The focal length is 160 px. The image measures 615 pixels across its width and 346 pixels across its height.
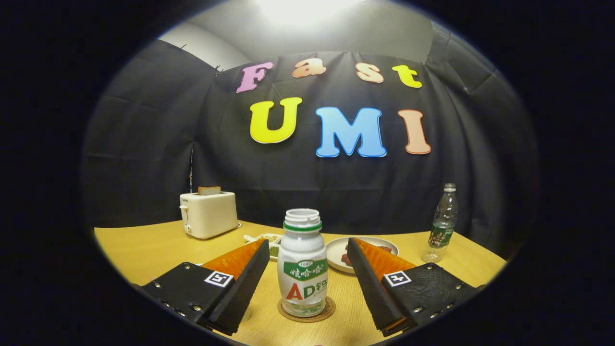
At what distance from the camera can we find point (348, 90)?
0.700 m

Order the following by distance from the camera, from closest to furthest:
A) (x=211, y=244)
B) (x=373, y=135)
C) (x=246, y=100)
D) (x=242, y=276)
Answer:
(x=242, y=276) < (x=211, y=244) < (x=373, y=135) < (x=246, y=100)

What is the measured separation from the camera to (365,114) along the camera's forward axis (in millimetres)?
676

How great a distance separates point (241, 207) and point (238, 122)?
0.570 meters

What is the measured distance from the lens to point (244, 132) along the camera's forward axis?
802mm

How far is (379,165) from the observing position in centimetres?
66.0

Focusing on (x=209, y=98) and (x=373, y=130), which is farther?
(x=209, y=98)

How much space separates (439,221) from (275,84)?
1.075 metres

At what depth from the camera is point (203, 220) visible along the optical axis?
1.292ft

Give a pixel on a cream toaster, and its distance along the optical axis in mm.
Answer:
(208, 213), 419 mm

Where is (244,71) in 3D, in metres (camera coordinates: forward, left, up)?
(0.858, 0.516, 0.953)

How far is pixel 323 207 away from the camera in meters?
0.700

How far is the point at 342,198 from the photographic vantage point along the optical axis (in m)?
0.685

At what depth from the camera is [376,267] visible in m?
0.088

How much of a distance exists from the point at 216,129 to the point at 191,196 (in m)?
0.677

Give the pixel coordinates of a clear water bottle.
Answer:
(443, 222)

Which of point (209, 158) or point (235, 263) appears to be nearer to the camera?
point (235, 263)

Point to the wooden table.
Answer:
(144, 250)

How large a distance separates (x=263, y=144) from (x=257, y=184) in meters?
0.237

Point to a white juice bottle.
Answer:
(302, 262)

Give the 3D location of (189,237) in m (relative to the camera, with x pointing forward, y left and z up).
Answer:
(0.370, 0.402, -0.221)

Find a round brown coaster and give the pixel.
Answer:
[307,318]

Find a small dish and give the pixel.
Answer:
(272, 238)
